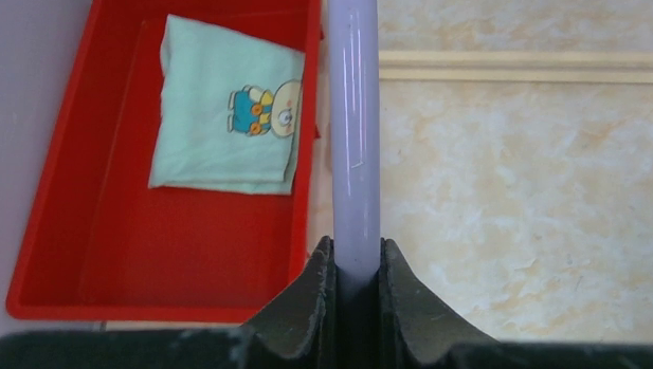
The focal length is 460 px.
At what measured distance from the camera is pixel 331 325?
80 mm

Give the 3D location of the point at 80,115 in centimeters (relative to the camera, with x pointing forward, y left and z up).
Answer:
(55.5, 28.5, 8.0)

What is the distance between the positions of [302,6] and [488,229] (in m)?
0.380

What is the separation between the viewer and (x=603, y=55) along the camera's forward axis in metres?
0.527

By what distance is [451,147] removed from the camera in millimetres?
522

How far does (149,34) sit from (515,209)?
539 mm

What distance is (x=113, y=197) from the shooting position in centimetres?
57.3

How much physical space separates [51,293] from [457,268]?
1.404 feet

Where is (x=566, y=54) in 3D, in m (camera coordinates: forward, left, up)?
(0.536, -0.293, 0.159)

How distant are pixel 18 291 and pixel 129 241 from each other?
0.381 ft

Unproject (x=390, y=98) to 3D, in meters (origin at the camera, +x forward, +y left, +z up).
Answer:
(0.561, -0.079, 0.105)

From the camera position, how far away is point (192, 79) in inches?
22.69

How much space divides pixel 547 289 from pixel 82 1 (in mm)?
665

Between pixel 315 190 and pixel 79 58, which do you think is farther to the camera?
pixel 79 58

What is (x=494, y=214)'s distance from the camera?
484 millimetres

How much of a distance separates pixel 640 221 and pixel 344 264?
1.552ft

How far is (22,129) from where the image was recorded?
0.510 m

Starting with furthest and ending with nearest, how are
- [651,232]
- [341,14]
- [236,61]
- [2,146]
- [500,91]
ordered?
[236,61] → [500,91] → [2,146] → [651,232] → [341,14]

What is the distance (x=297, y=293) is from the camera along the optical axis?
0.098 m

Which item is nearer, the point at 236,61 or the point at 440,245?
the point at 440,245

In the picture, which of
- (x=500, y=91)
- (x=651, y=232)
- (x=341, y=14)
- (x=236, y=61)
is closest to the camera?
(x=341, y=14)

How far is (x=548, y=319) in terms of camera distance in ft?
1.426

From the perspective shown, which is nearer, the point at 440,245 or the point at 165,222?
the point at 440,245
